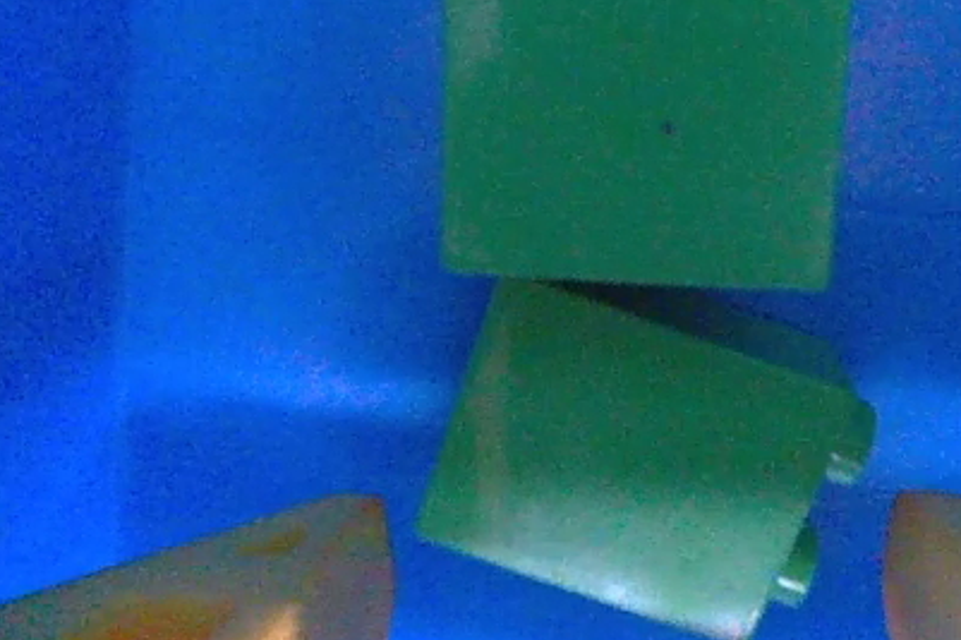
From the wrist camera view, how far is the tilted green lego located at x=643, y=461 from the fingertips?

0.9 centimeters

